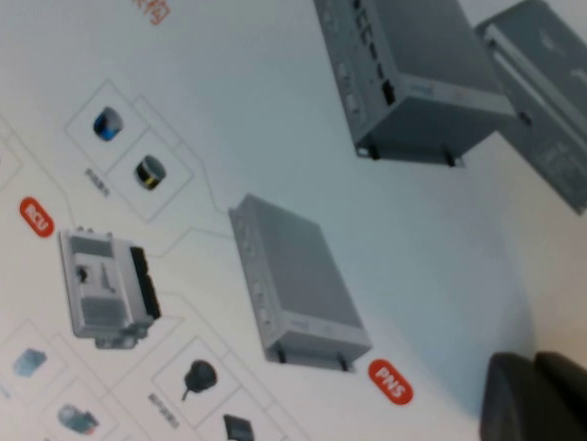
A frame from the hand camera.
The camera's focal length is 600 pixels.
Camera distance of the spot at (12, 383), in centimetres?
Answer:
I'd estimate 15.9 cm.
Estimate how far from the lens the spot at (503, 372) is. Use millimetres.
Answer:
Looks like 107 mm.
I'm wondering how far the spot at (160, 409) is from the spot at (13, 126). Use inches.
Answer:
3.2 in or so.
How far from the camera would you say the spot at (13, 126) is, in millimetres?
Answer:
157 mm from the camera.
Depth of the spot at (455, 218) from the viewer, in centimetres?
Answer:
It's 13.3 cm away.
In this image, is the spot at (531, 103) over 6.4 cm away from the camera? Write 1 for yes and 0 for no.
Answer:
1
